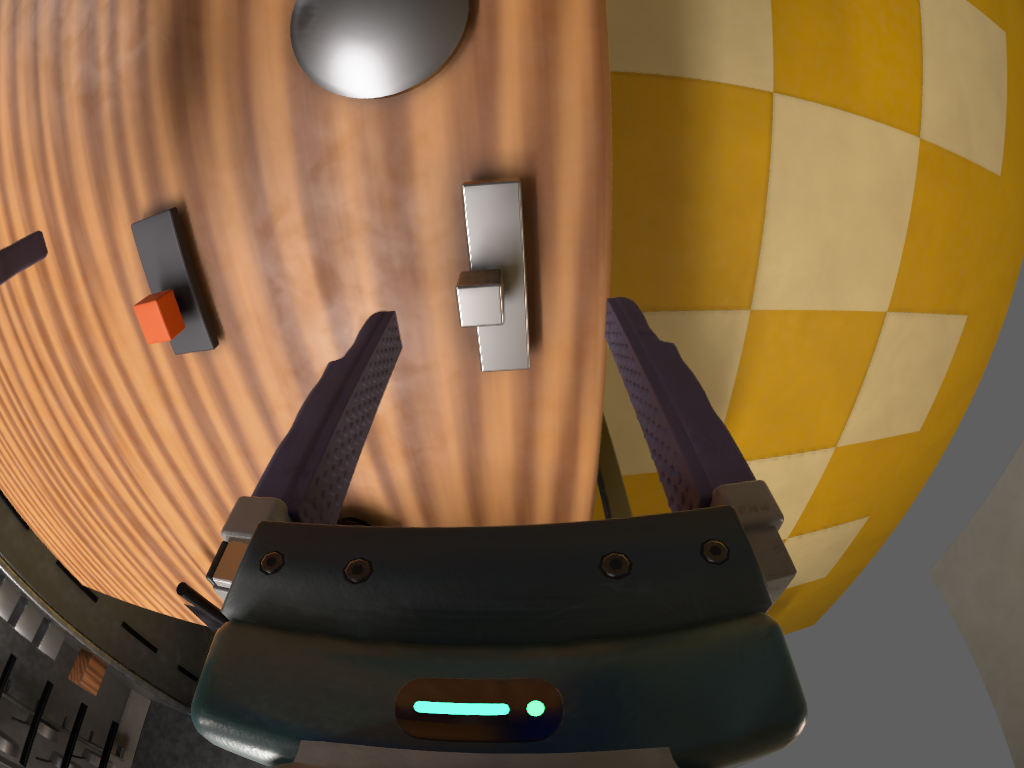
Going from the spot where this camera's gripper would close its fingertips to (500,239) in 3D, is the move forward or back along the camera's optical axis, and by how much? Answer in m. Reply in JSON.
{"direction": "forward", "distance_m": 0.086}

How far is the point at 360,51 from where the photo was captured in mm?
188

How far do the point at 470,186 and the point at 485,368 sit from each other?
0.409 ft

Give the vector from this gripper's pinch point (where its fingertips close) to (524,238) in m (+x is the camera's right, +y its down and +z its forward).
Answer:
(0.012, -0.071, 0.107)

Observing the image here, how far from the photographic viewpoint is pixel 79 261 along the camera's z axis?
0.252 m

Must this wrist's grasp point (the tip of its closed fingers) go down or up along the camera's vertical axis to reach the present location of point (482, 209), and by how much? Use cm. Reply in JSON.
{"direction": "up", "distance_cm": 7.9}

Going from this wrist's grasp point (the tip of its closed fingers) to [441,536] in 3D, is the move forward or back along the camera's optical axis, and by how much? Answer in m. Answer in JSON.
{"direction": "back", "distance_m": 0.104}

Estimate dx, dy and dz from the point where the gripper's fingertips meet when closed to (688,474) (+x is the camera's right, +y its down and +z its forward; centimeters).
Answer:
(4.1, 4.3, -8.2)

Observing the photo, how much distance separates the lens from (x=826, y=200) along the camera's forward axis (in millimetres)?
1044

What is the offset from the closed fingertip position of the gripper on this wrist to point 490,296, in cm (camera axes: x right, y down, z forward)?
(-0.8, -2.5, 7.1)

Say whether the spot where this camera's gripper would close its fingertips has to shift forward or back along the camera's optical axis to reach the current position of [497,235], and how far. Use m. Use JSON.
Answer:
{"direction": "forward", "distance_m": 0.084}

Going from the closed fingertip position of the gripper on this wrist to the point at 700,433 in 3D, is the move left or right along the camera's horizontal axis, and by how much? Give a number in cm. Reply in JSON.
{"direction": "right", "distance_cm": 4.7}

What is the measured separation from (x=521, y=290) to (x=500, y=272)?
0.025m

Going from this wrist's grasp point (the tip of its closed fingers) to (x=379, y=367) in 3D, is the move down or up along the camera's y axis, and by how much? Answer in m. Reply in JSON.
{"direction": "down", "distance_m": 0.018}

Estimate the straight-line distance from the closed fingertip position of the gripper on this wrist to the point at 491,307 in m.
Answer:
0.077

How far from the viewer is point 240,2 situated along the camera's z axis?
16.6 cm

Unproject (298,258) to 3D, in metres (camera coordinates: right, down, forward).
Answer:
(-0.151, -0.089, 0.275)

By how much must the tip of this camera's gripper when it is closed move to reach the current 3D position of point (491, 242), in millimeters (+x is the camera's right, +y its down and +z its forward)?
(-8, -62, 87)

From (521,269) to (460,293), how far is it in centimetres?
4.9

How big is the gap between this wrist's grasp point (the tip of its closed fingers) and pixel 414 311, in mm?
152
